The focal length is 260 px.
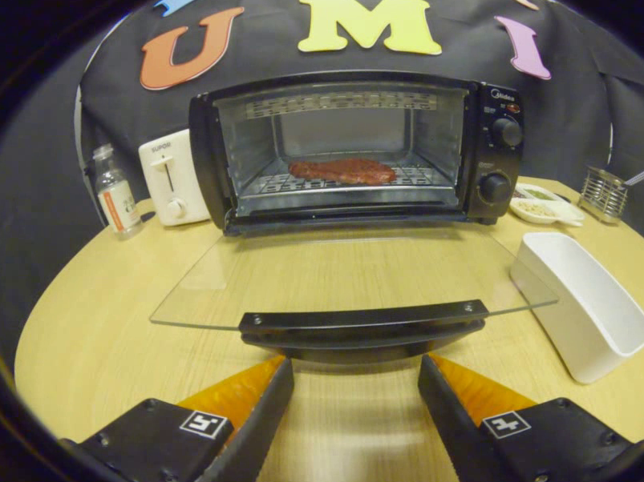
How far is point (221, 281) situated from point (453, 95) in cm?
32.8

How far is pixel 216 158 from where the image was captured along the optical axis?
240 millimetres

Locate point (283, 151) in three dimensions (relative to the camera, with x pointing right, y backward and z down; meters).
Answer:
(-0.073, -0.434, -0.183)

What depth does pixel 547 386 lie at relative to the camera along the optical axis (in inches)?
3.72

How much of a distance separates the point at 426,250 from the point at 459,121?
168 millimetres

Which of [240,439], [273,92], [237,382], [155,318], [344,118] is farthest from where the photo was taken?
[344,118]

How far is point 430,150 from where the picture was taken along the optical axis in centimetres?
32.2

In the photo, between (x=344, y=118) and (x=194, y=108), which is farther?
(x=344, y=118)

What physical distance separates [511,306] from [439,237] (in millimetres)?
124

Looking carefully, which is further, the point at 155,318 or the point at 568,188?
the point at 568,188

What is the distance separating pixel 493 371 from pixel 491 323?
49 millimetres

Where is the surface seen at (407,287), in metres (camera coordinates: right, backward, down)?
(0.070, -0.203, 0.044)

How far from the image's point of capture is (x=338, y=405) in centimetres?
11.9

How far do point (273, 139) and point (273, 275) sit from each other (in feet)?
0.99

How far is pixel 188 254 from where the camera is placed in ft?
0.94

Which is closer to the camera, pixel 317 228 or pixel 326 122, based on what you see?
pixel 317 228

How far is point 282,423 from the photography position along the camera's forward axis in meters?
0.11

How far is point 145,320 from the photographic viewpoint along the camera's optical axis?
189 mm

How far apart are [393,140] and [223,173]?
0.30 meters

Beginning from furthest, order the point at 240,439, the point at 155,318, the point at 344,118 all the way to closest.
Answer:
the point at 344,118
the point at 155,318
the point at 240,439

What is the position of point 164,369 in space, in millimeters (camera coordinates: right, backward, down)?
(-125, -142, 105)

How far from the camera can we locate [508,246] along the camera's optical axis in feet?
0.79

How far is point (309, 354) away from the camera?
0.406ft
